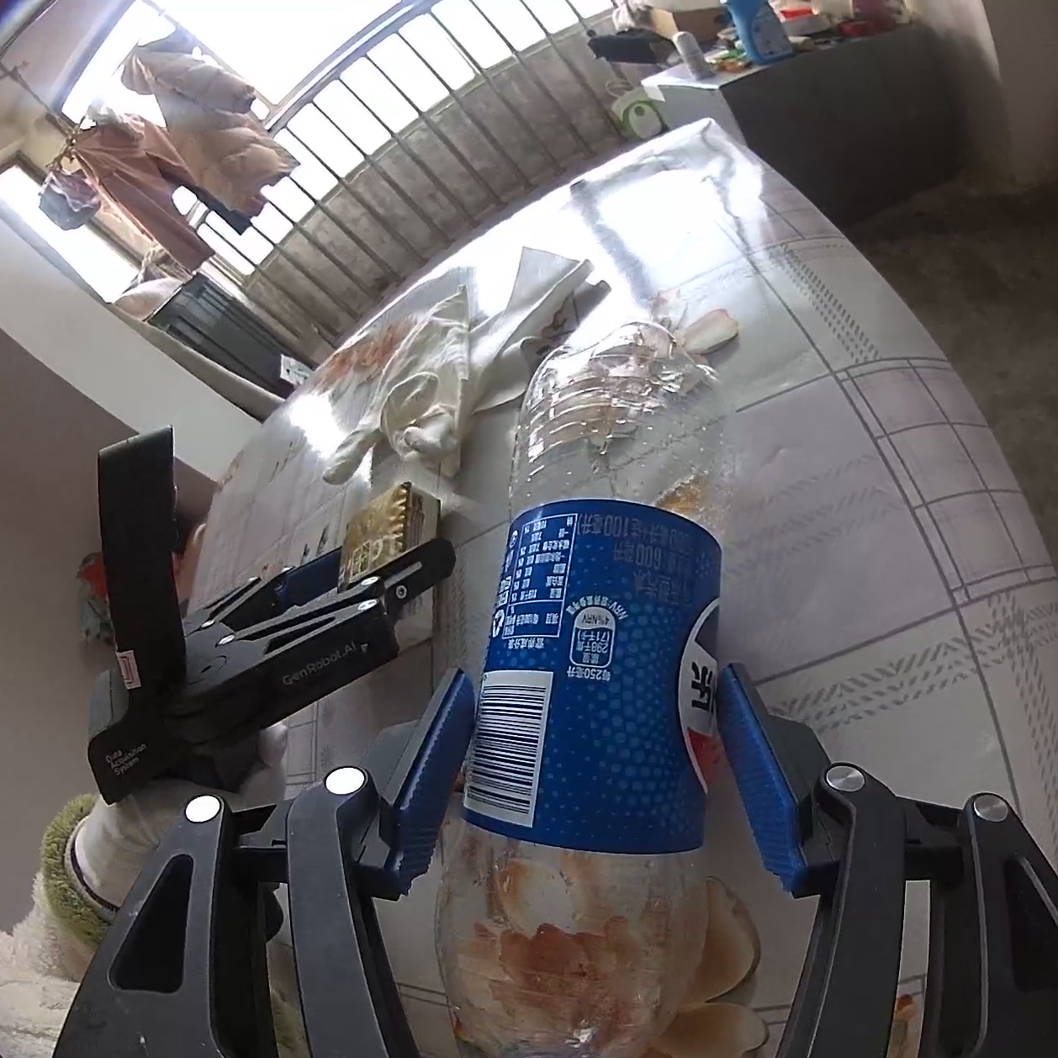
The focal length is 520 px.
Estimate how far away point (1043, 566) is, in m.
0.116
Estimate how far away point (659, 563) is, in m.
0.107
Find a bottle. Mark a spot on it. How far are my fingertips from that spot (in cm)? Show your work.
Where the fingertips would meet: pixel (607, 697), depth ≈ 12.9 cm
Bottle: pixel (621, 730), depth ≈ 9.5 cm
Ahead = object depth − fingertip depth = 9.5 − 12.9 = -3.4 cm
Right of the fingertips ≈ 0.2 cm
Down from the fingertips ≈ -0.3 cm
Distance = √(ahead² + right² + down²) = √((-3.4)² + 0.2² + (-0.3)²) = 3.4 cm
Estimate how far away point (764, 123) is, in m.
0.621
